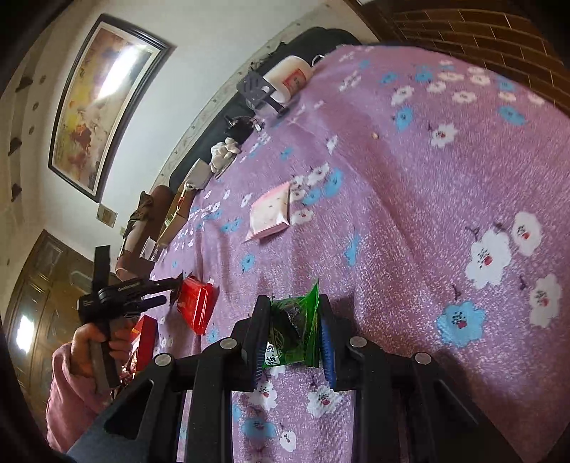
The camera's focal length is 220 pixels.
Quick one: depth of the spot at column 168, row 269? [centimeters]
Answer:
around 47.5 centimeters
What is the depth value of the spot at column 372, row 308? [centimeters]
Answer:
around 10.5 centimeters
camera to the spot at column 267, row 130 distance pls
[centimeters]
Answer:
around 41.8 centimeters
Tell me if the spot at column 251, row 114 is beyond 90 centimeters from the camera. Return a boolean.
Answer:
true
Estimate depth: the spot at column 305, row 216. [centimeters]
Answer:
around 18.7 centimeters
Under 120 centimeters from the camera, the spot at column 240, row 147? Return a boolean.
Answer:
true
